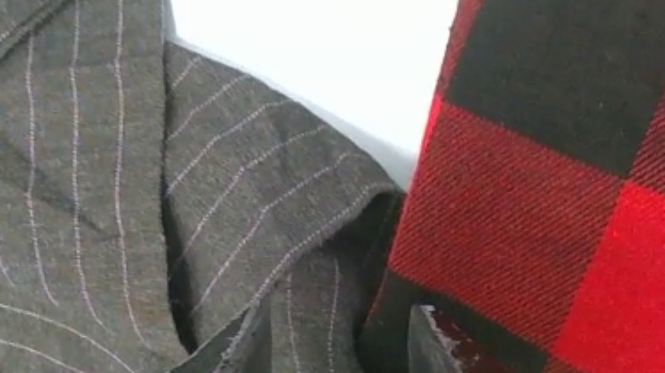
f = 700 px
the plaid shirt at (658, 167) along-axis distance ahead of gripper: 15 millimeters
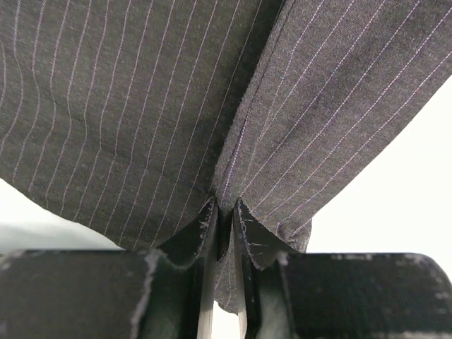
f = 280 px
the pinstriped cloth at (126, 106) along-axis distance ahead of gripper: 62 millimeters
